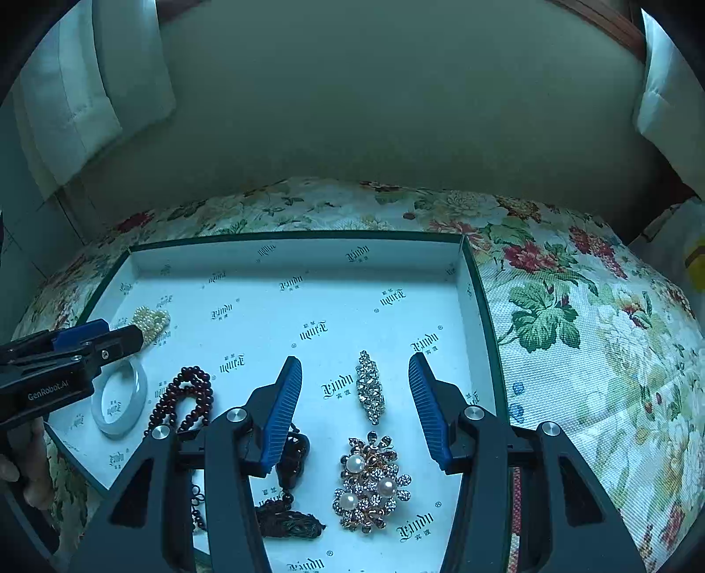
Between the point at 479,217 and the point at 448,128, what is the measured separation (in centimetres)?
15.1

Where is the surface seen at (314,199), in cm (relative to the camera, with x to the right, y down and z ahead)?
(-4.8, -11.1, 29.9)

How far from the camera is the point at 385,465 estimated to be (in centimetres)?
10.7

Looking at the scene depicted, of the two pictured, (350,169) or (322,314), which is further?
(350,169)

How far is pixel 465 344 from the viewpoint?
0.161m

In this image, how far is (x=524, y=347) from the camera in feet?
0.517

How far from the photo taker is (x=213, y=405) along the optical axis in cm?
14.3

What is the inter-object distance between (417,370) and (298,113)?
37.5cm

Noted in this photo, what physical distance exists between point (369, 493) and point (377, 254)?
15.6 cm

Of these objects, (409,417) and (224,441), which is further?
(409,417)

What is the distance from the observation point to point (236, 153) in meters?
0.354

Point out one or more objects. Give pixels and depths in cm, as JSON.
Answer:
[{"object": "narrow rhinestone clip", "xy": [370, 387], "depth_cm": 14.0}, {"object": "pearl-and-rhinestone brooch", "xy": [372, 485], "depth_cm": 10.0}, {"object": "dark tasselled pendant", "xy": [290, 459], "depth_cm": 11.2}, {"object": "tray", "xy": [471, 308], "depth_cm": 15.9}]

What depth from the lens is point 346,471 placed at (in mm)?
111

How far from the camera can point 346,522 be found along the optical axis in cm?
9.4

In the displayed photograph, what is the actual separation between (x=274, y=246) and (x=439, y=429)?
0.178 metres

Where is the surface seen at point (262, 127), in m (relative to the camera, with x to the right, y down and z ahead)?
(-0.139, -0.249, 0.329)

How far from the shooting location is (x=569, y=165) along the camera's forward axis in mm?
311

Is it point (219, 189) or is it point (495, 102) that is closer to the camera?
point (495, 102)
